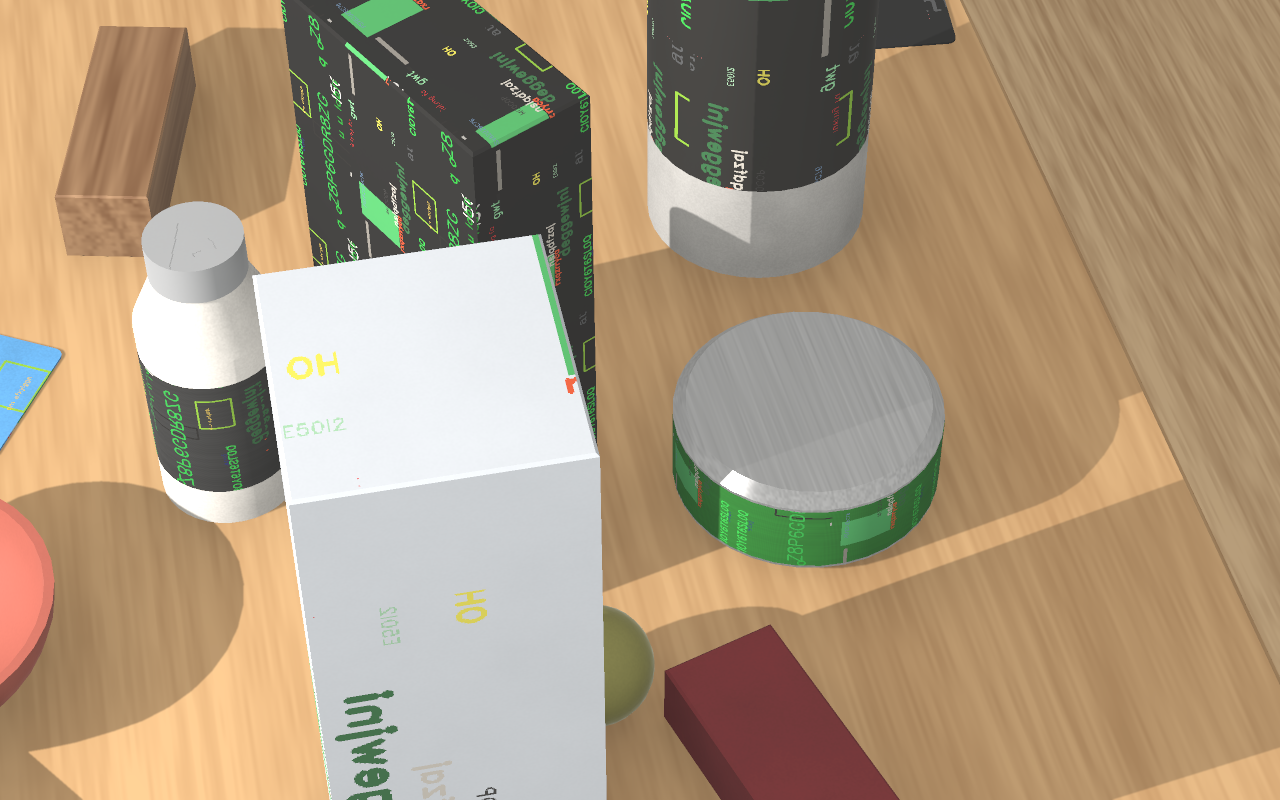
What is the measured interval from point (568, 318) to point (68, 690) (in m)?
0.20

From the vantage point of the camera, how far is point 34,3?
1.04m

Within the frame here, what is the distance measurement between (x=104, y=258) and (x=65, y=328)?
35 mm

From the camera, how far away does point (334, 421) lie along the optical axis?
2.013ft

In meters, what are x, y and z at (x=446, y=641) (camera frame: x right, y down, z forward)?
(-0.045, 0.057, 0.643)

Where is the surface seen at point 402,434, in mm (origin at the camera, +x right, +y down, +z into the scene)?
(-53, 8, 611)

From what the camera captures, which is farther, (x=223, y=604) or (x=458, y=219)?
(x=223, y=604)

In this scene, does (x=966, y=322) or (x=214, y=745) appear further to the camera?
(x=966, y=322)

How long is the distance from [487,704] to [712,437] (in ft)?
0.65

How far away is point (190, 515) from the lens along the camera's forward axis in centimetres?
86.8

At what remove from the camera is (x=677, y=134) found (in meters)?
0.91

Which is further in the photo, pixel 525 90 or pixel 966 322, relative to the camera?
pixel 966 322

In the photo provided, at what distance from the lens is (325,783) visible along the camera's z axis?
31.42 inches

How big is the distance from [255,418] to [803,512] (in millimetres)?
169

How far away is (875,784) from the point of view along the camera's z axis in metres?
0.77

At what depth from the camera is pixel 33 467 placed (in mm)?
882

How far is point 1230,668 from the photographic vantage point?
0.83m
